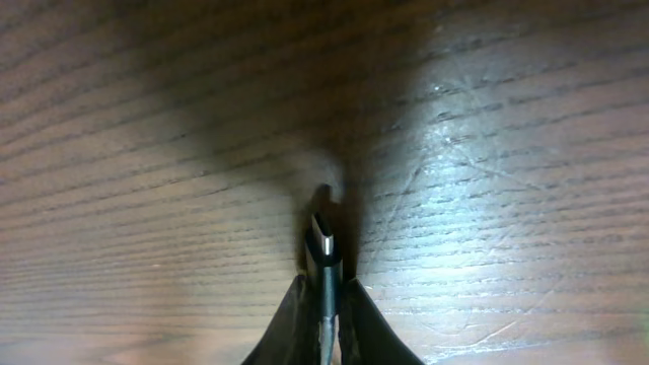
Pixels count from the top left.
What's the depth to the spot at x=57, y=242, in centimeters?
9.3
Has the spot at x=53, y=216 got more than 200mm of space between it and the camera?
No.
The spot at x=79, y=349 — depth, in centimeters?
17.6
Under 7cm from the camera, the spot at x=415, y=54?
Yes.
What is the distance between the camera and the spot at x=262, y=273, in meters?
0.093
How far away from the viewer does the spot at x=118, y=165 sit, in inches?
2.6
